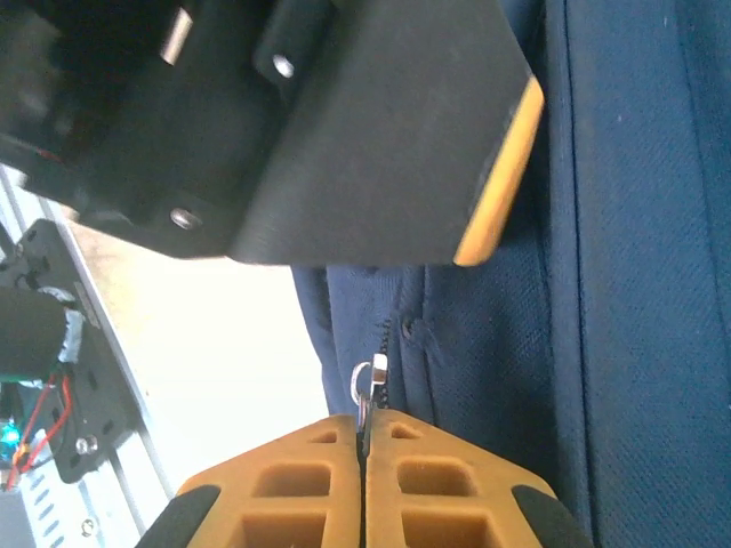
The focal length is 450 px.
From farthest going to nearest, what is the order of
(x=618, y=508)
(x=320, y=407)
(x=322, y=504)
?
1. (x=320, y=407)
2. (x=618, y=508)
3. (x=322, y=504)

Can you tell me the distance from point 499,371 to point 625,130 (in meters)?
0.063

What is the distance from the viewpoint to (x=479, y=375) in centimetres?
11.5

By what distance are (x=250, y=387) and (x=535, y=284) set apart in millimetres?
191

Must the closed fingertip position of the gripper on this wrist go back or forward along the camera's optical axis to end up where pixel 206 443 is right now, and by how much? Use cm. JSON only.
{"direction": "forward", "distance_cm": 16.5}

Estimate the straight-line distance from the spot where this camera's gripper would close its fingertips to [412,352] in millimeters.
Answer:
36

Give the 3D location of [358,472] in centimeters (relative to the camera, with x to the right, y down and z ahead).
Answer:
(-0.2, 3.1, 6.8)

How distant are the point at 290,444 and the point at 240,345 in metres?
0.196

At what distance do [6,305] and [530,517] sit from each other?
31.5 cm

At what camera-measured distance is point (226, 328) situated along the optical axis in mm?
268

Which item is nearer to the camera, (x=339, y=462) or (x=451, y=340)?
(x=339, y=462)

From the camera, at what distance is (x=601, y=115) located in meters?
0.098

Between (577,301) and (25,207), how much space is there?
1.450ft

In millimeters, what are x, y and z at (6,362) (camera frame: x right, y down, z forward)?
(-213, 53, 260)

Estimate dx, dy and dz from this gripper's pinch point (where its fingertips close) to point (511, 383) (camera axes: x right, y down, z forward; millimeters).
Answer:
(34, -8, 16)

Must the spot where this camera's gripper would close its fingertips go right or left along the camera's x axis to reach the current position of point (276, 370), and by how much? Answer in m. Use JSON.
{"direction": "left", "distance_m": 0.051}

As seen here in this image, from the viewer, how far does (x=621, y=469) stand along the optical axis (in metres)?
0.090

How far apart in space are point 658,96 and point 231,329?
9.26 inches

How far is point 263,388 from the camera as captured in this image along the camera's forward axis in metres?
0.249

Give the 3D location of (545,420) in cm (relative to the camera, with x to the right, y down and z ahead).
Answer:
(4.1, 3.4, 10.3)

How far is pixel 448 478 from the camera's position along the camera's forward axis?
0.073m

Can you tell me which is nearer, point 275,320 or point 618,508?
point 618,508

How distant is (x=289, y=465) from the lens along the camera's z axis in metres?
0.072

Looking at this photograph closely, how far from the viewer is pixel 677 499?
88mm

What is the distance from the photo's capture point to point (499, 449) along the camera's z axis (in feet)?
0.366

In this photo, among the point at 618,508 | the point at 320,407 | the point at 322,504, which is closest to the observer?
the point at 322,504
